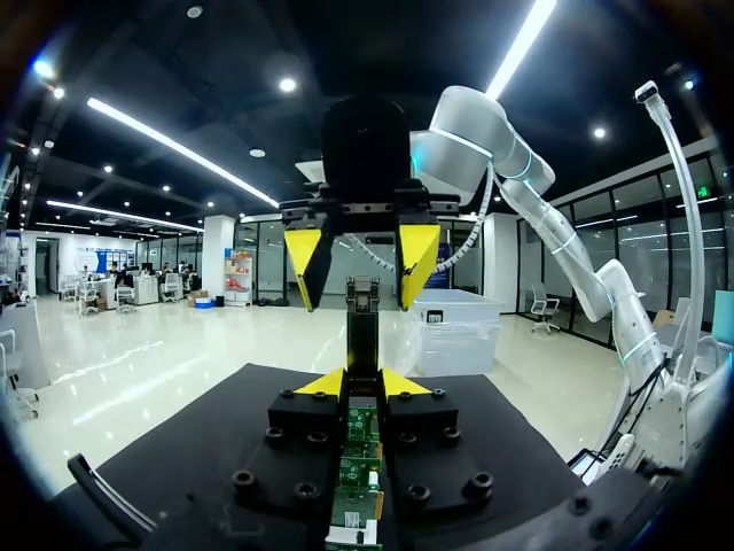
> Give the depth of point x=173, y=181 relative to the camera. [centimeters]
319.9 centimeters or so.
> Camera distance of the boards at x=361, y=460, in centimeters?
It's roughly 14.2 centimeters from the lens.
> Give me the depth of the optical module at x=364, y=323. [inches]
The optical module at x=364, y=323 sits about 4.2 inches away.
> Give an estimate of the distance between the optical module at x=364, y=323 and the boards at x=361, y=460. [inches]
Around 4.7 inches.
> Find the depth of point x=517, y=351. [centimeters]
It's roughly 292.1 centimeters from the lens.
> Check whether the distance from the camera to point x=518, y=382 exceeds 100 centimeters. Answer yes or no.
Yes.
